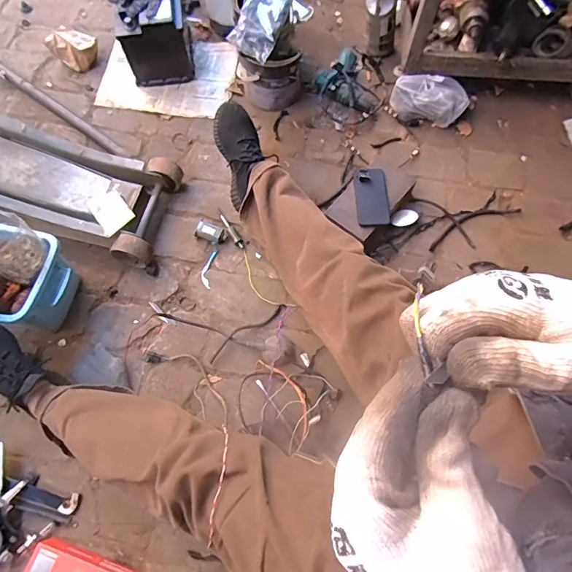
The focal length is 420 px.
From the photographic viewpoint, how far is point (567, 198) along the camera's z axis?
105.6 cm

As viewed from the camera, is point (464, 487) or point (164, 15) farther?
point (164, 15)

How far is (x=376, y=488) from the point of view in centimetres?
18.5

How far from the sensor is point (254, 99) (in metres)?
1.13

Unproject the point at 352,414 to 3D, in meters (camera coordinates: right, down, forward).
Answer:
(0.137, 0.268, 0.877)

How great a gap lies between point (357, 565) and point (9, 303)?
2.828 feet

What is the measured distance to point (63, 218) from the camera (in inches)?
36.92

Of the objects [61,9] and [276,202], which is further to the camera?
[61,9]

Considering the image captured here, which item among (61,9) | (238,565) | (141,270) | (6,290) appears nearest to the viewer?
(238,565)

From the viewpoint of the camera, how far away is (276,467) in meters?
0.57

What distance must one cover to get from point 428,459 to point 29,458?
91.4 cm

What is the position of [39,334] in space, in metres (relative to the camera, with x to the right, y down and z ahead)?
(-0.550, 0.108, 0.938)

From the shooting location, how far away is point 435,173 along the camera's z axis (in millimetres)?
1087

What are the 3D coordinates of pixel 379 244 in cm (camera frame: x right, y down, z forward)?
(22.4, -9.9, 101.7)

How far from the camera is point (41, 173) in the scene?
3.156 feet

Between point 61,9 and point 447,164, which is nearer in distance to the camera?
point 447,164

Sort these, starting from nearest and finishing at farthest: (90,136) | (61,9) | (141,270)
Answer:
(141,270), (90,136), (61,9)

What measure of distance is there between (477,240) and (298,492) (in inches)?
29.98

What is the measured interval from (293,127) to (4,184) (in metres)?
0.70

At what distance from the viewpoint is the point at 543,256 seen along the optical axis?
3.325 ft

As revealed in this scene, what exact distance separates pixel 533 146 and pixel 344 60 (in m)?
0.55

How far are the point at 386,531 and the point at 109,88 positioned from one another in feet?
4.12

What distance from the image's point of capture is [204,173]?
107.6 centimetres
